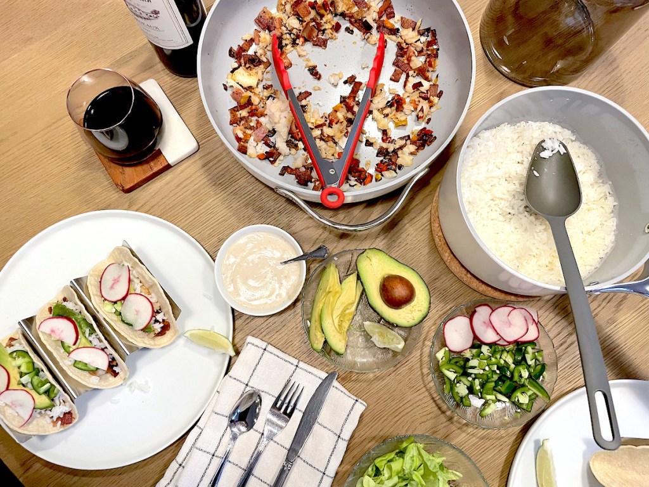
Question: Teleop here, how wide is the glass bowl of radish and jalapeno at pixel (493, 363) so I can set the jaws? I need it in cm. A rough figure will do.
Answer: 14 centimeters

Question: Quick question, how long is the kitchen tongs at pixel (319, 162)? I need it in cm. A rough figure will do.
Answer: 19 centimeters

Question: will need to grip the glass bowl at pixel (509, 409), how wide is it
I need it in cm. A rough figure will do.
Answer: 14 centimeters

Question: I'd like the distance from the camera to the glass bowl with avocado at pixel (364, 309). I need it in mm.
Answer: 680 millimeters

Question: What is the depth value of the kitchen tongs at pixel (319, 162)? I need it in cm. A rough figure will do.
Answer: 66 centimeters

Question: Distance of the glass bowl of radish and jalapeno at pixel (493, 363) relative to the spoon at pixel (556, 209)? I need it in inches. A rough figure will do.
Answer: 7 inches

